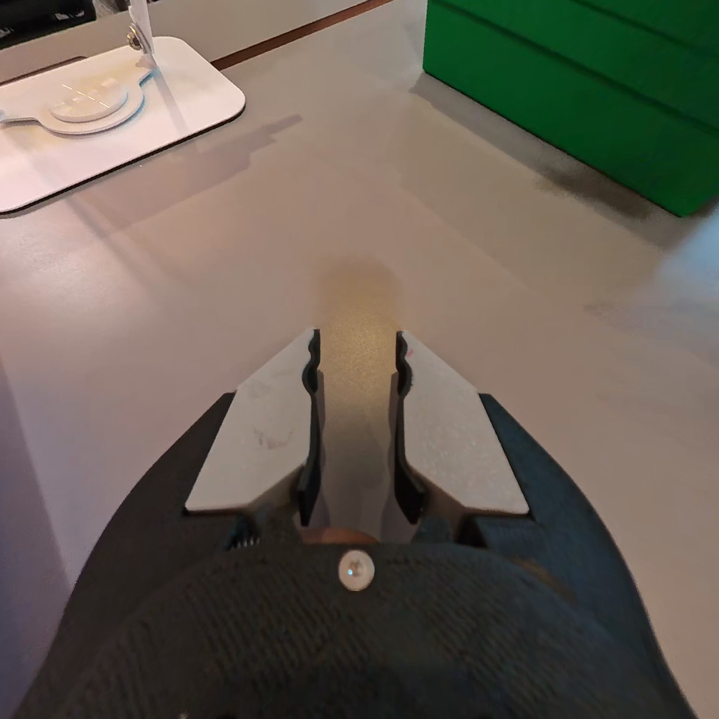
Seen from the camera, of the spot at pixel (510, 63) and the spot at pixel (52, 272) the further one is the spot at pixel (510, 63).
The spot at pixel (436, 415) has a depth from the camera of 8.6cm.
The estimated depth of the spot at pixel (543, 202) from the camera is 22.7cm.
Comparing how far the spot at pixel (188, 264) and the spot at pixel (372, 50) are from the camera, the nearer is the spot at pixel (188, 264).
